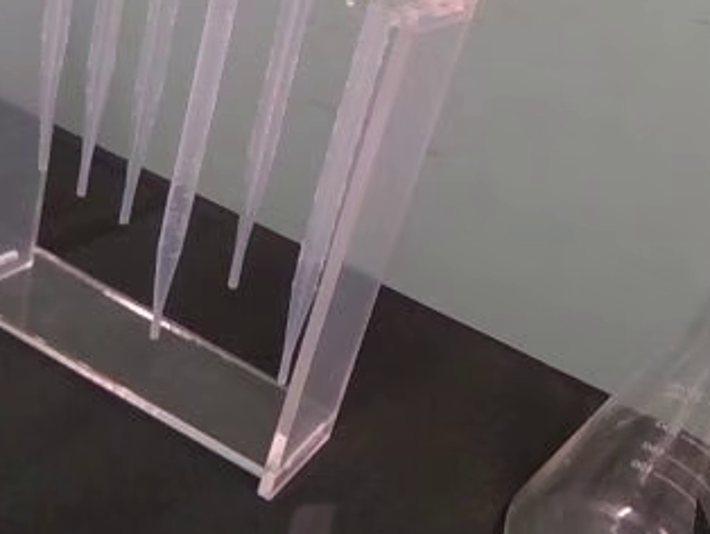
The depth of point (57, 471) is 31 centimeters.
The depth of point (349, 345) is 32 centimeters.
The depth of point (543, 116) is 66 centimeters.
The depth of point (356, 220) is 27 centimeters.
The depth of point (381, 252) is 30 centimeters.
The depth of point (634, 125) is 63 centimeters.
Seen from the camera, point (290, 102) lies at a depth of 74 centimeters.
